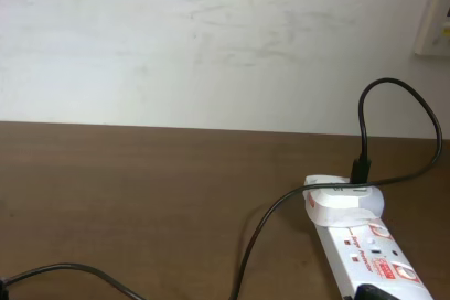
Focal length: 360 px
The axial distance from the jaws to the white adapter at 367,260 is 0.18 metres.
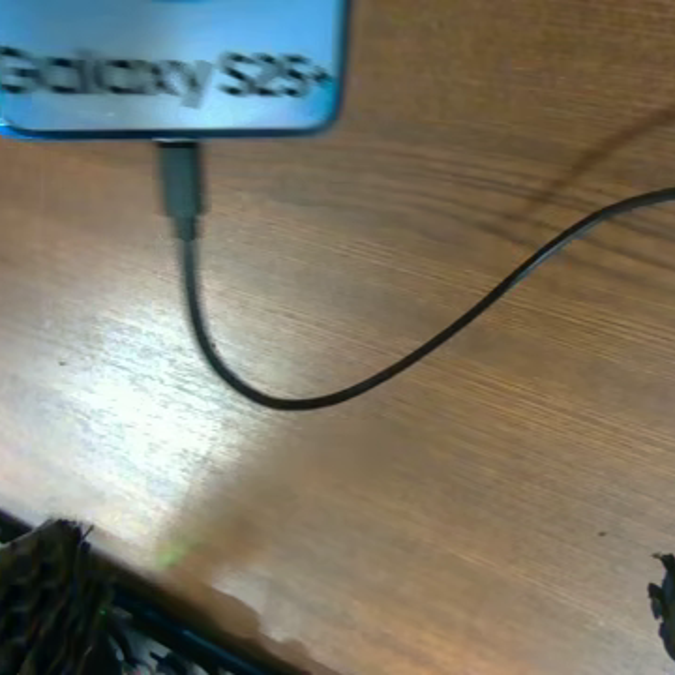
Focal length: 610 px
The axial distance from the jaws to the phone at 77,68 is 0.06 metres.
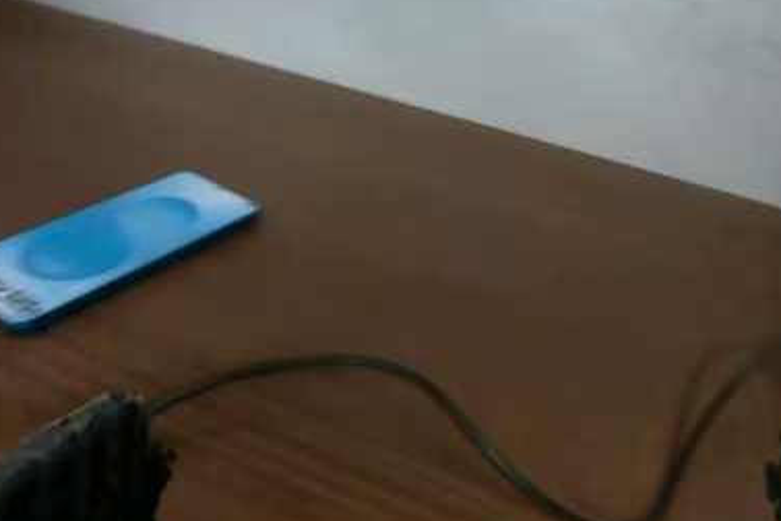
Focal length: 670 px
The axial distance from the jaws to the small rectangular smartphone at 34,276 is 0.22 metres.
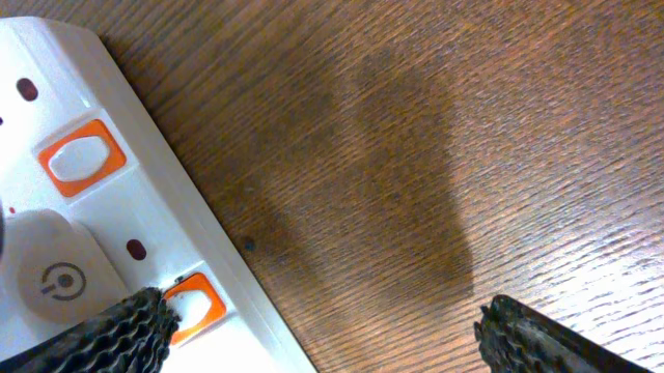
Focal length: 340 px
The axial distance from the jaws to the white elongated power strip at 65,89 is 0.03 metres.
